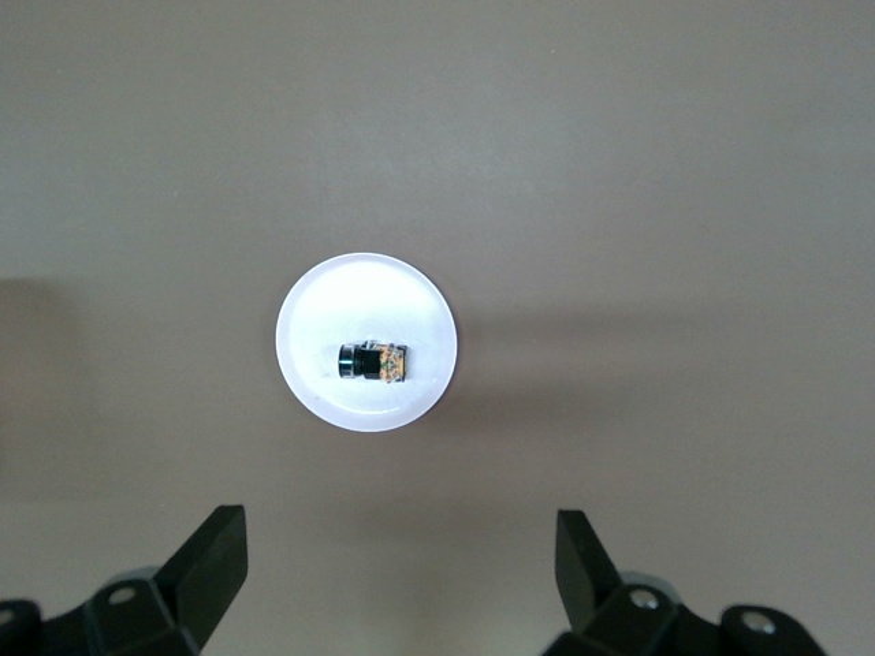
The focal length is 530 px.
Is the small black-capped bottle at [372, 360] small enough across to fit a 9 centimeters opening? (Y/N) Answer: Y
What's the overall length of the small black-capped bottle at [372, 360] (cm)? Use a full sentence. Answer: At its longest, the small black-capped bottle at [372, 360] measures roughly 6.5 centimeters.
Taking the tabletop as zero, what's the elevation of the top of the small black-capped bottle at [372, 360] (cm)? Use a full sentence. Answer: Measured up from the tabletop, the highest point of the small black-capped bottle at [372, 360] is at 3.1 centimeters.
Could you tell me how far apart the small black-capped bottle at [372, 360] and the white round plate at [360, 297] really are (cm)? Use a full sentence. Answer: distance from the small black-capped bottle at [372, 360] to the white round plate at [360, 297] is roughly 6.6 centimeters
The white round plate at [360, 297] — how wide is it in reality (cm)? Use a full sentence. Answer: The width across the white round plate at [360, 297] works out to 18.5 centimeters.
